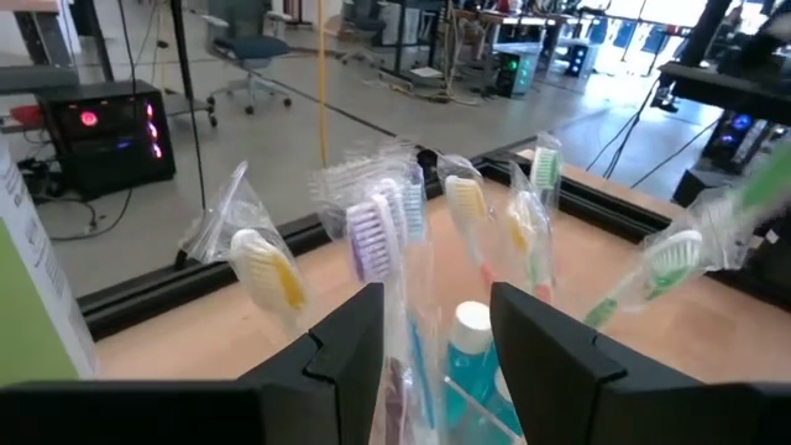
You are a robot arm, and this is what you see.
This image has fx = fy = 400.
What is the distance that the fingertips are from the white cap at x=471, y=329? Roughly is fine.

approximately 11 cm

